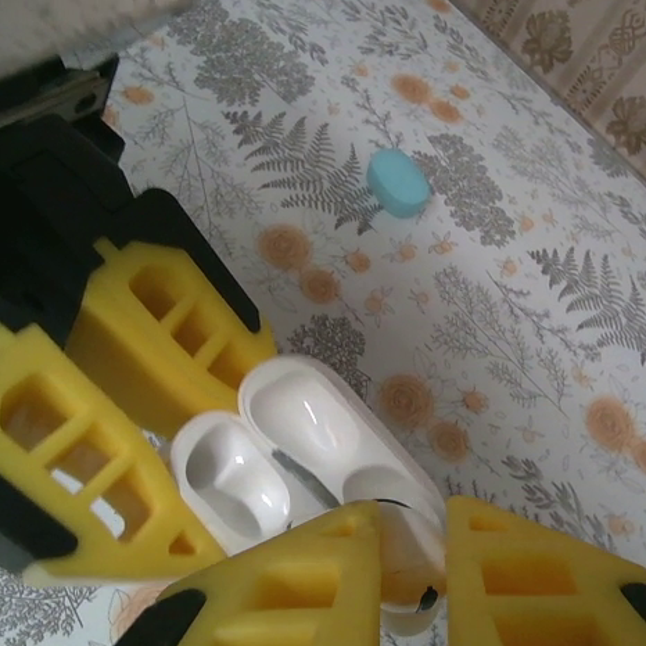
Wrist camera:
I'm curious how wide the small teal case is. No need to be exact. Tell me briefly.
About 44mm across.
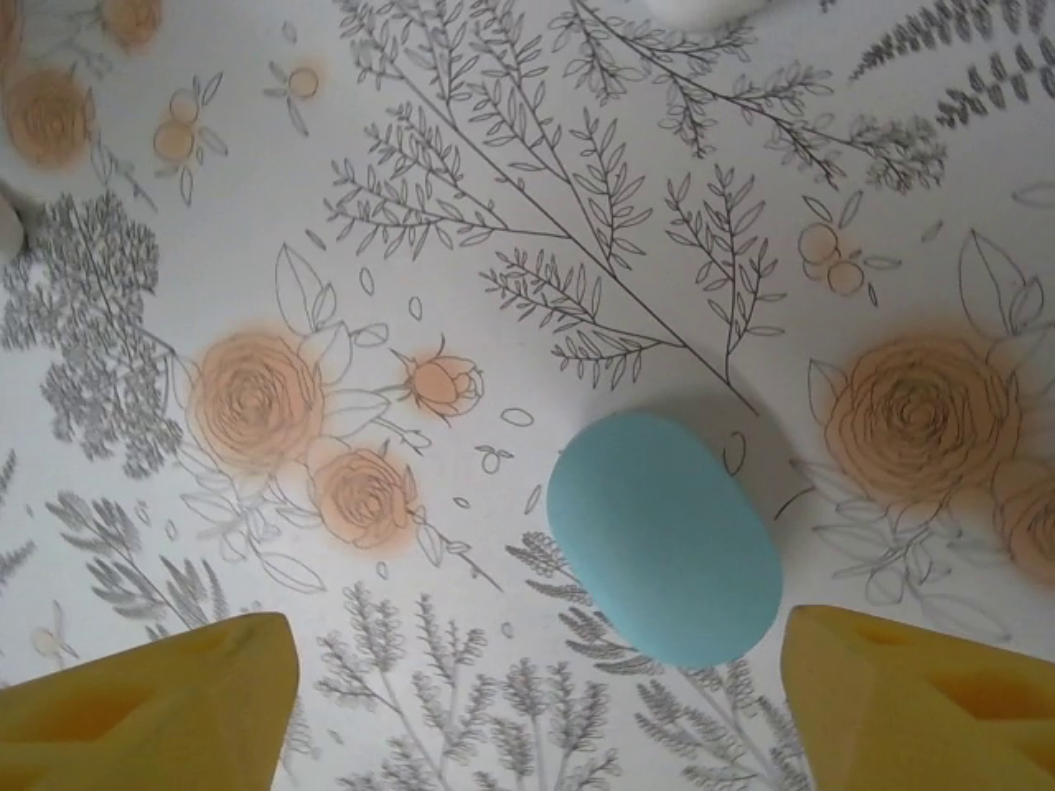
I'm curious how wide the closed teal charging case is. No need to be exact. Tell me briefly.
About 41mm across.
